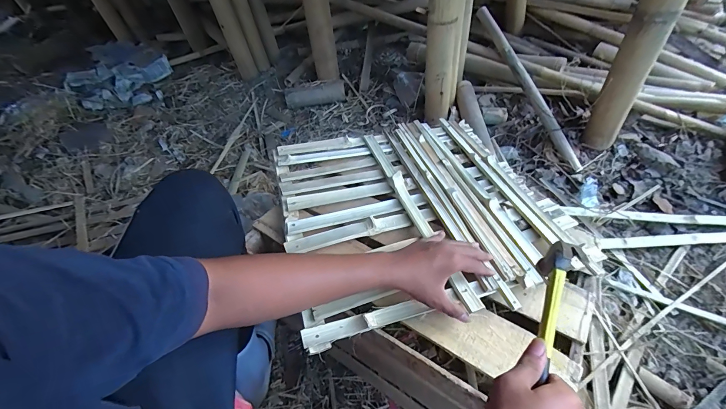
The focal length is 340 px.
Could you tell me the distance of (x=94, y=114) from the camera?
1.414 m

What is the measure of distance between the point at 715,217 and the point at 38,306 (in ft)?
4.603

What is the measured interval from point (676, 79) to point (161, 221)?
167.0 cm

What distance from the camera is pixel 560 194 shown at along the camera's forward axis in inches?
42.40

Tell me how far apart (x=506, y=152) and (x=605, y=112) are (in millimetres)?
326

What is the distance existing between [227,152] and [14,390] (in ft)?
3.844

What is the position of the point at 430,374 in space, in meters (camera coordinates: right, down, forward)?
(0.102, 0.259, 0.511)

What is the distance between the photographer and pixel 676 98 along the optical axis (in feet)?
3.862

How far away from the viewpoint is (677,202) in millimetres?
1012

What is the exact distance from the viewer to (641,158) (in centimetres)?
110.8

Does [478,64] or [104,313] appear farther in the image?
[478,64]

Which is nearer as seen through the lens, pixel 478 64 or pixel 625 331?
pixel 625 331

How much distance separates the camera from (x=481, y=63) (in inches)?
53.39

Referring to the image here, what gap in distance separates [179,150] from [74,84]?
30.70 inches

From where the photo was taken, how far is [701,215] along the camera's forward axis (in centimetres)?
95.4

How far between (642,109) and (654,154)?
19.3 centimetres

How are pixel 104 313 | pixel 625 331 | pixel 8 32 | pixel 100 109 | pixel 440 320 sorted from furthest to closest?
pixel 8 32, pixel 100 109, pixel 625 331, pixel 440 320, pixel 104 313

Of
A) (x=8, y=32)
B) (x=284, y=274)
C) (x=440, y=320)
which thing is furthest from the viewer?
(x=8, y=32)

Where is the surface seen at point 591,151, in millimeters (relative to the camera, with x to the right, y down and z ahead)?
(790, -184, 1161)

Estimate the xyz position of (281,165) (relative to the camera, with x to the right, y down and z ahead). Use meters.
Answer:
(-0.182, -0.088, 0.754)

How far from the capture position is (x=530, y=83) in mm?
1199

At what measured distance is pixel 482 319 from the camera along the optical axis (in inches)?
20.45
